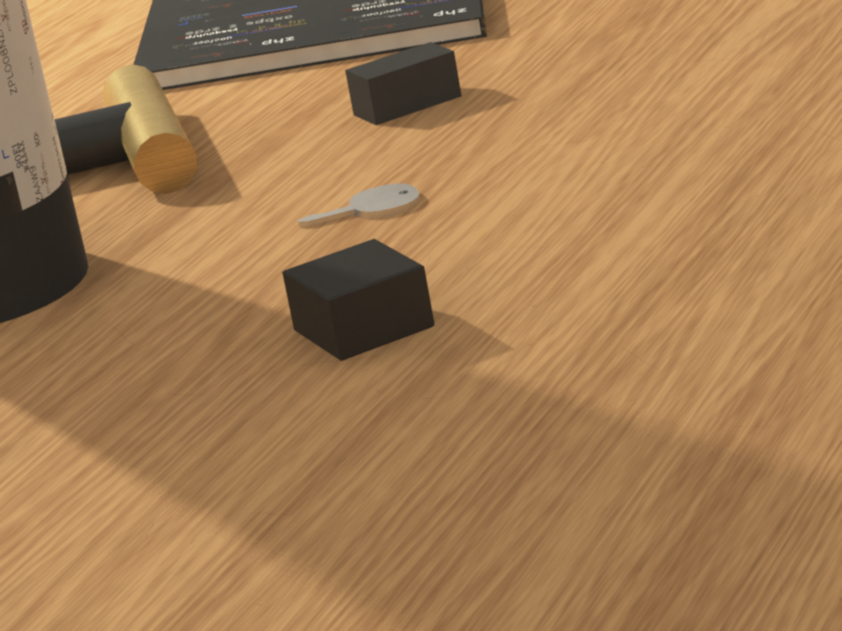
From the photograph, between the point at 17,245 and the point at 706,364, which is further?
the point at 17,245

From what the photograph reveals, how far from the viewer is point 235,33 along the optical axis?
1233 mm

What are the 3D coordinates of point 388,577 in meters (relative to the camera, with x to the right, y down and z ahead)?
(-0.010, 0.076, 0.731)

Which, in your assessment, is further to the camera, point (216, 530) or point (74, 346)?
point (74, 346)

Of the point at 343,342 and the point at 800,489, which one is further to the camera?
the point at 343,342

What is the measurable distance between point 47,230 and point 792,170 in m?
0.287

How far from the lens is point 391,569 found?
0.736m

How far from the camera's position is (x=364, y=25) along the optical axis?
3.967ft

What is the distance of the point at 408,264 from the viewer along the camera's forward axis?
884mm

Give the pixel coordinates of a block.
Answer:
(359, 299)

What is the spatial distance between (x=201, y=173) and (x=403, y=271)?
0.747ft

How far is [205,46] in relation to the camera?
1.223 meters

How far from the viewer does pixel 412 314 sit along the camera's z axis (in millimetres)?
885

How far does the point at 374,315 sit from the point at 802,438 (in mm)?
176

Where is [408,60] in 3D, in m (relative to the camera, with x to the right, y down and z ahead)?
(-0.006, -0.112, 1.111)

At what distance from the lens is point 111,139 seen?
1.098 metres

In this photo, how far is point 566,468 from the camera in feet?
2.545

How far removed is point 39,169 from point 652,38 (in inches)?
12.70
